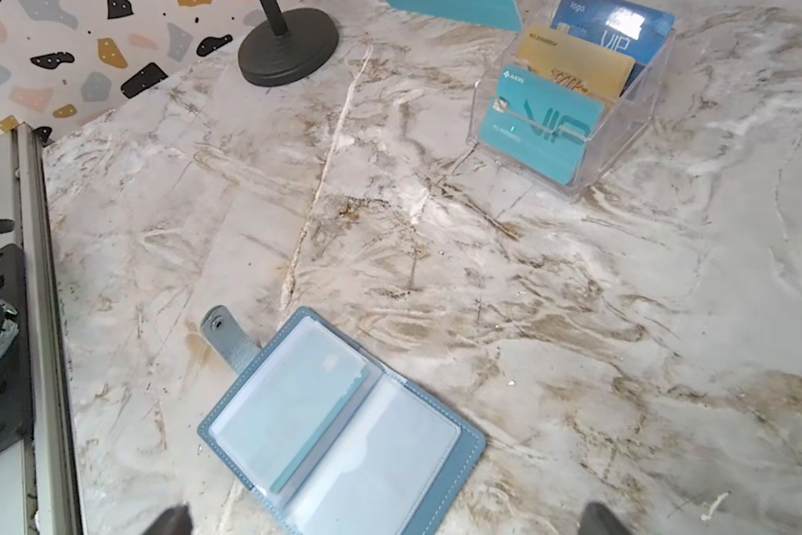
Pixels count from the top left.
Operator: Which object is physically narrower, the card holder seen at [346, 448] or the teal credit card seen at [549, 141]?
[A] the card holder [B] the teal credit card
Robot: B
Operator: Which way in the image, up or down, should the robot move the card holder seen at [346, 448] to put it at the teal credit card?
[A] down [B] up
Robot: B
Operator: To reach the teal credit card, which way would the card holder seen at [346, 448] need to slide across the image, right or left?
[A] right [B] left
Robot: A
